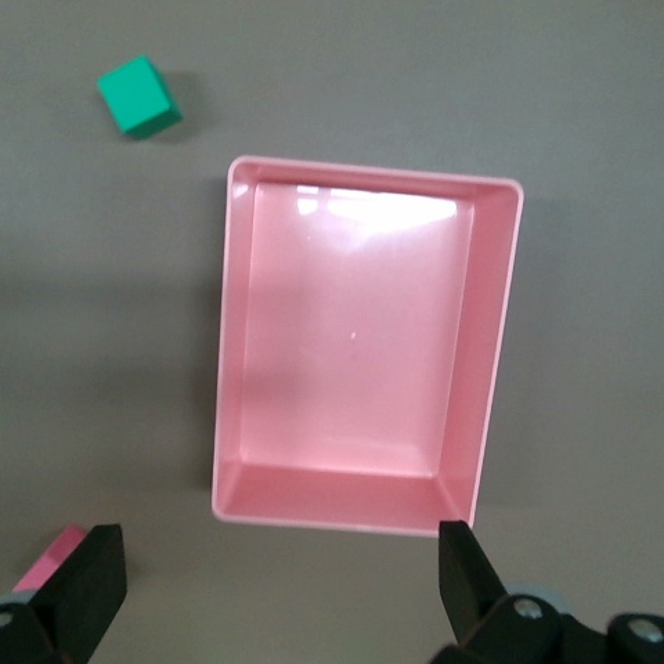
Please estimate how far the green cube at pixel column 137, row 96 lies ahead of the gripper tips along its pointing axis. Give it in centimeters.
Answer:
Roughly 33.3 cm.
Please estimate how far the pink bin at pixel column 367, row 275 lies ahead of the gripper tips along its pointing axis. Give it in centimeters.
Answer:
Roughly 39.1 cm.
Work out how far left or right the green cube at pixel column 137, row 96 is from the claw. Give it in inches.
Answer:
Close to 5.6 in to the left.
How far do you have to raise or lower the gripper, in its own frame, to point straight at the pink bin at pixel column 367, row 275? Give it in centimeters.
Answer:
Shift 7.4 cm up.
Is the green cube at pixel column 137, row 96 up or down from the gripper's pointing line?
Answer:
Go up.
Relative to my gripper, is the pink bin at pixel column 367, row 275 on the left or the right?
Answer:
That's right.
